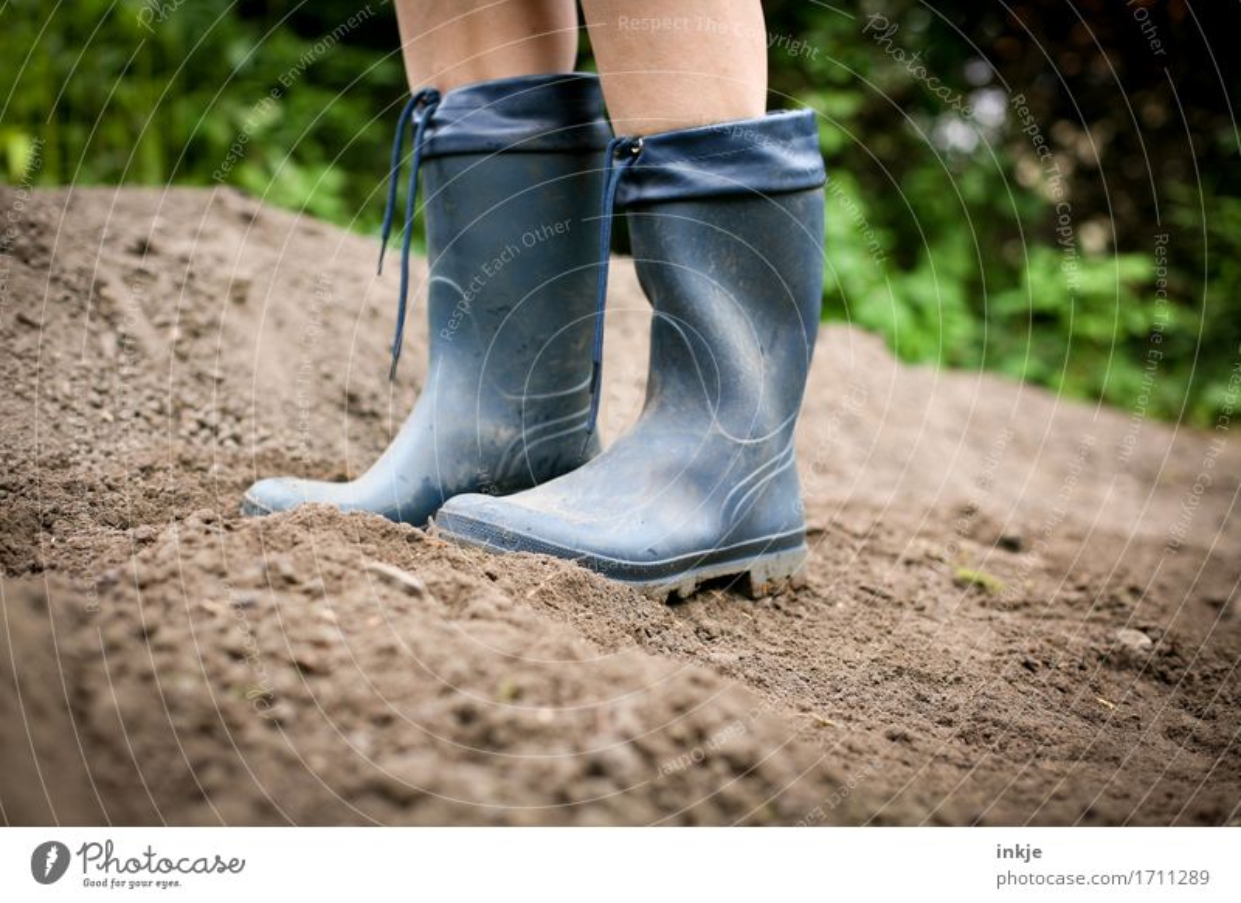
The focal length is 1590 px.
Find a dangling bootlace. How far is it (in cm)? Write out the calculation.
Location: (421, 120)
Edge pixels: (390, 377), (418, 92)
Size in the image = √((418 − 390)² + (377 − 92)²) = 286 px
Actual size ≈ 19.9 cm
Depth = focal length × actual size / size in the image = 1590 × 19.9 / 286 = 110.6 cm
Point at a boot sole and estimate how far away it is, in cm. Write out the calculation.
Location: (635, 571)
Edge pixels: (436, 531), (799, 574)
Size in the image = √((799 − 436)² + (574 − 531)²) = 366 px
Actual size ≈ 23.3 cm
Depth = focal length × actual size / size in the image = 1590 × 23.3 / 366 = 101.2 cm
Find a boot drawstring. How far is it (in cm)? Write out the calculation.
Location: (601, 294)
Edge pixels: (585, 452), (619, 138)
Size in the image = √((619 − 585)² + (452 − 138)²) = 316 px
Actual size ≈ 19.6 cm
Depth = focal length × actual size / size in the image = 1590 × 19.6 / 316 = 98.6 cm
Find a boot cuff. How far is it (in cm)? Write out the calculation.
Location: (726, 160)
Edge pixels: (621, 179), (818, 146)
Size in the image = √((818 − 621)² + (179 − 146)²) = 200 px
Actual size ≈ 12.3 cm
Depth = focal length × actual size / size in the image = 1590 × 12.3 / 200 = 97.8 cm
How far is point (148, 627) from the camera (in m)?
0.798
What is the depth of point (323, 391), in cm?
137.4
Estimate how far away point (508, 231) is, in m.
1.082
